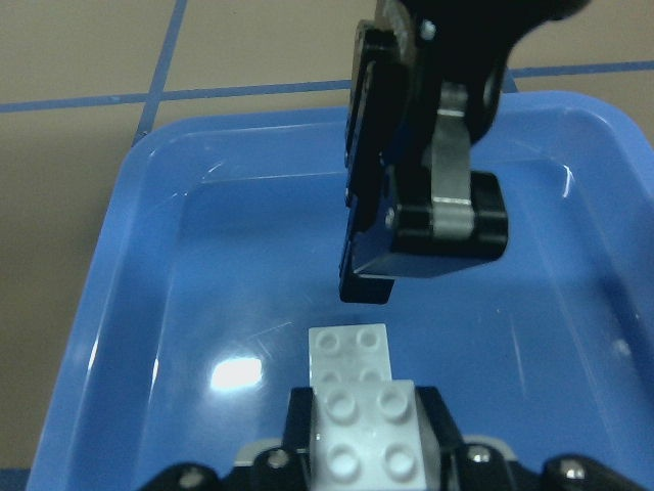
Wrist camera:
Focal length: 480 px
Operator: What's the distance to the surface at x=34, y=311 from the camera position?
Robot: ~23.6 centimeters
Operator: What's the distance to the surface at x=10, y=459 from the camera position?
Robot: ~19.5 centimeters
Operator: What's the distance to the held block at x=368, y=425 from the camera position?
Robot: ~14.0 centimeters
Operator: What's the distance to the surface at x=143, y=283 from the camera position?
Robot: ~22.6 centimeters
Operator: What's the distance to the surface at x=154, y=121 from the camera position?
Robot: ~31.3 centimeters
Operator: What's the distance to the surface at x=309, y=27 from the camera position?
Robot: ~36.6 centimeters
